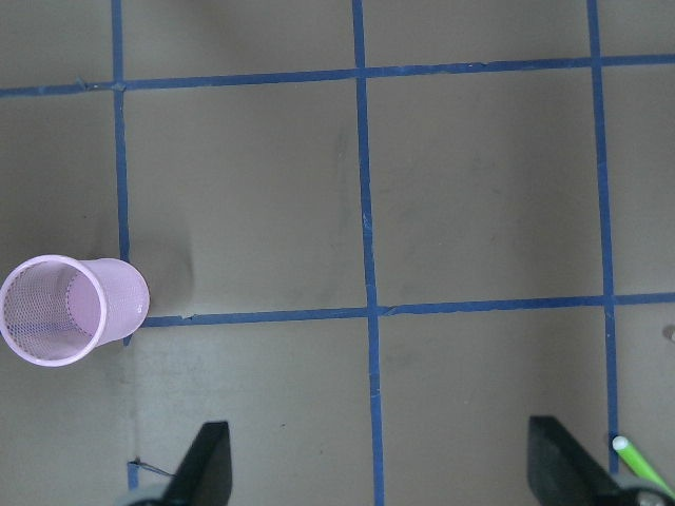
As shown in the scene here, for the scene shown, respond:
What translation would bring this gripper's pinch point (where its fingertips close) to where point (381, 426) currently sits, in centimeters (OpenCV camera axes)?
(3.0, 11.7, 33.3)

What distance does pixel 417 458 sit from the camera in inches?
19.43

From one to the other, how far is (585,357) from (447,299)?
0.151 meters

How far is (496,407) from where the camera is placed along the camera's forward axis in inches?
19.42

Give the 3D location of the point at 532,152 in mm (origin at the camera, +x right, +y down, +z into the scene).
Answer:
(193, -101, 493)

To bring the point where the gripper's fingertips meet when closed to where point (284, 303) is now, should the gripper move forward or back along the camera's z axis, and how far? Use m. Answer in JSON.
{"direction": "forward", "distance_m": 0.333}

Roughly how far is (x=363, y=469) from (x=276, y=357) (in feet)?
0.467

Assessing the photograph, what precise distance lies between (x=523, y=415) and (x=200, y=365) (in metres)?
0.328

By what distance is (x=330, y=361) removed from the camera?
493 millimetres

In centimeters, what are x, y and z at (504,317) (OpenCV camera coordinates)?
(16.6, 6.5, 49.3)

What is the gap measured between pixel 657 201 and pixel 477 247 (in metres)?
0.188

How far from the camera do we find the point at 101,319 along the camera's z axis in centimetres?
39.5

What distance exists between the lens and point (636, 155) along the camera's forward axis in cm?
49.2

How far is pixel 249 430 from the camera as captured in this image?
493mm

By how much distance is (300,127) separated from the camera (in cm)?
49.2

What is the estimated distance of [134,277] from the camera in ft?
1.550

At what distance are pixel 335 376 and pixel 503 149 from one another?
0.284 m

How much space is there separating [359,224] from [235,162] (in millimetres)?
138

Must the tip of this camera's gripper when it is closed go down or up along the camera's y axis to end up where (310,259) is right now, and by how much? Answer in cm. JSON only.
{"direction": "up", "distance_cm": 5.1}

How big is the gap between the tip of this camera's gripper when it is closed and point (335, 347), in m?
0.335

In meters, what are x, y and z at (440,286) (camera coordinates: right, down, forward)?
(0.101, 0.033, 0.493)

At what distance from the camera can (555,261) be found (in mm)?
493
